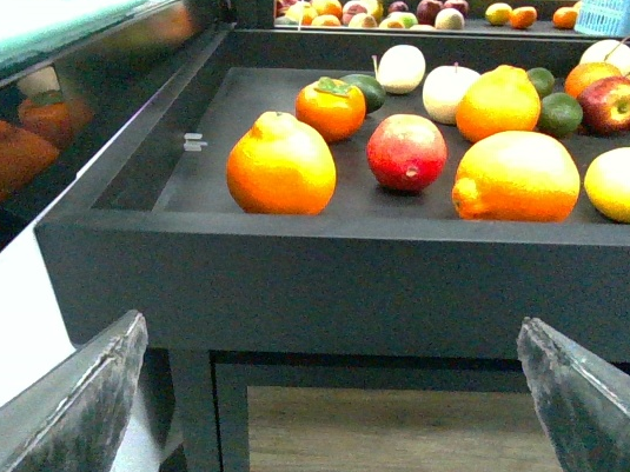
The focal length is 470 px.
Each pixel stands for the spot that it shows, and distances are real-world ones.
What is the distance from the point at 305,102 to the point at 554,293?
0.374m

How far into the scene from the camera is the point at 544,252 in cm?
24.5

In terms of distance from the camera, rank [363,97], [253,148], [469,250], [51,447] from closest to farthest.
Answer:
[51,447], [469,250], [253,148], [363,97]

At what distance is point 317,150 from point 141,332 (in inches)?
11.65

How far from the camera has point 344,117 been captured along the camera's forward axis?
0.552 meters

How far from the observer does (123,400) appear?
89mm

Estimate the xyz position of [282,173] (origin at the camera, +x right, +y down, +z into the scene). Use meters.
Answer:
(-0.025, -0.048, 0.357)

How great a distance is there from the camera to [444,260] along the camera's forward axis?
246mm

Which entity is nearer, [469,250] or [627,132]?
[469,250]

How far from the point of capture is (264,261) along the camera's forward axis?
24.1cm

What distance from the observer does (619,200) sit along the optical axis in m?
0.397

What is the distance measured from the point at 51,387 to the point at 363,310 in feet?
0.648

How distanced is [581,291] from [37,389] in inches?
10.30

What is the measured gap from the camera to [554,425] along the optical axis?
9.1cm

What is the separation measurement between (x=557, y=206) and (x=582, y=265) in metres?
0.126

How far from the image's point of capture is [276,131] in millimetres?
365

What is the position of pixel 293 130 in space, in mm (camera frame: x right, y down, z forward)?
(-17, -84, 373)

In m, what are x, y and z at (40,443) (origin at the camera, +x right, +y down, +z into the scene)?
(-0.039, 0.029, 0.064)

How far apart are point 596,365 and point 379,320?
0.583ft

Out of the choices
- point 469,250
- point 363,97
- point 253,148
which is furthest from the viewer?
point 363,97

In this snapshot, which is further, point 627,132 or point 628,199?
point 627,132

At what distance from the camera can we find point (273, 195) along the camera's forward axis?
36.2 centimetres
